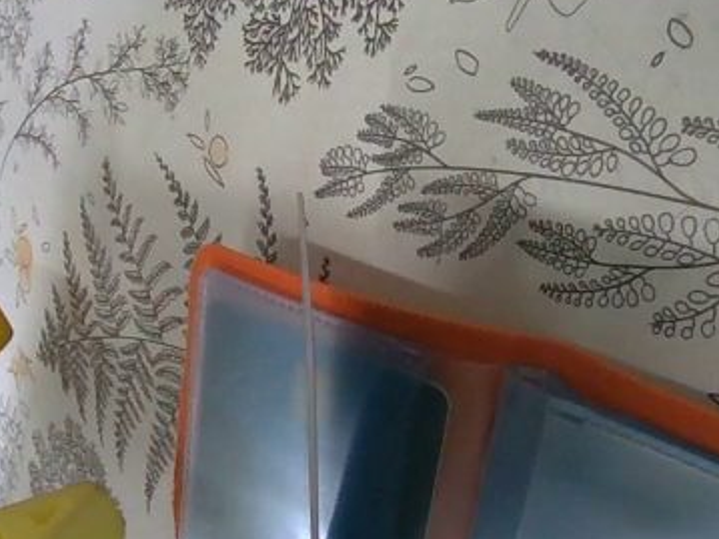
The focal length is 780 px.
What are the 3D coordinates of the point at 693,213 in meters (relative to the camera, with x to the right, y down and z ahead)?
(0.044, -0.007, 0.107)

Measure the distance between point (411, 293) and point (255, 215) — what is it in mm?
48

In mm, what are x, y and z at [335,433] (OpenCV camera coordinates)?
(-4, 27, 127)

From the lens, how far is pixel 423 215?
0.461ft

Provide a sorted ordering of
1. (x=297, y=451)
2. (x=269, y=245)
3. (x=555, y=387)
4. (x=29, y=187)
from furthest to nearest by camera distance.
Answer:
(x=29, y=187), (x=269, y=245), (x=297, y=451), (x=555, y=387)

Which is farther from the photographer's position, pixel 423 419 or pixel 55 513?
pixel 55 513

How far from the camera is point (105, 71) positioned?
0.718ft

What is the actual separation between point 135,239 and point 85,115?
0.044m

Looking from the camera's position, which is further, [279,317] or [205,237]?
[205,237]

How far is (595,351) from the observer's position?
0.118m

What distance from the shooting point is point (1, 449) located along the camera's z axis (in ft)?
1.021

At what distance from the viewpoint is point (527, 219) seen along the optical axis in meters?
0.126

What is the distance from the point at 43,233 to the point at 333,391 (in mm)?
170

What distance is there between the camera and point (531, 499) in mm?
114

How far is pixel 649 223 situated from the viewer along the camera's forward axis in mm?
112

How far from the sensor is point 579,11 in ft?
0.385

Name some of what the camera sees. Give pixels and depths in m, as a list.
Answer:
- open card holder (263,271): 0.145 m

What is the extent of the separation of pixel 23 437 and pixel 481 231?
0.230m
